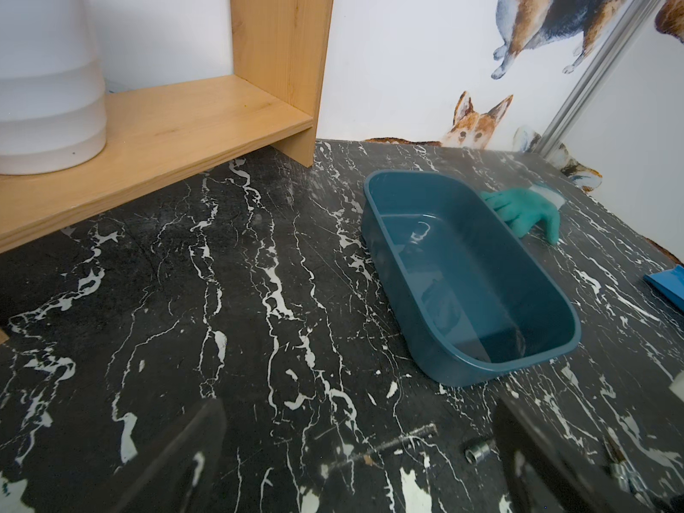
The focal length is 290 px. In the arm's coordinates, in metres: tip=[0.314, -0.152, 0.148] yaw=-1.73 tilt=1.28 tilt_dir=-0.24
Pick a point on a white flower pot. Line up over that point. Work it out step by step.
White flower pot: pixel (32, 82)
Spot straight below the gripper: (308, 490)
Offset right in the picture ≈ -0.205 m
Offset up in the picture ≈ 0.159 m
Picture right, in the arm's axes = (cos(yaw), sin(yaw)) = (cos(-1.73), sin(-1.73)) = (-0.159, -0.987)
Picture up, in the arm's axes = (-sin(yaw), cos(yaw)) = (0.987, -0.159)
Move = offset right * picture right + offset up * picture up = -0.205 * (-0.159, -0.987) + 0.159 * (0.987, -0.159) = (0.190, 0.177) m
Target = tip + move = (0.314, -0.152) + (0.190, 0.177) = (0.504, 0.025) m
Distance to move = sqrt(0.190^2 + 0.177^2) = 0.260 m
Lined up before moving (within 0.02 m)? 0.260 >= 0.02, so no
